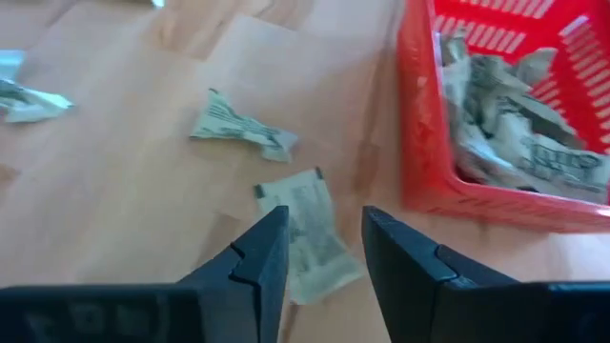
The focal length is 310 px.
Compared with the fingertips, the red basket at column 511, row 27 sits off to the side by 4.9 inches right.
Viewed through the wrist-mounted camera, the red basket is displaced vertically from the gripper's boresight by 2.9 inches up.
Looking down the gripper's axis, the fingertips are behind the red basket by 4.8 inches.
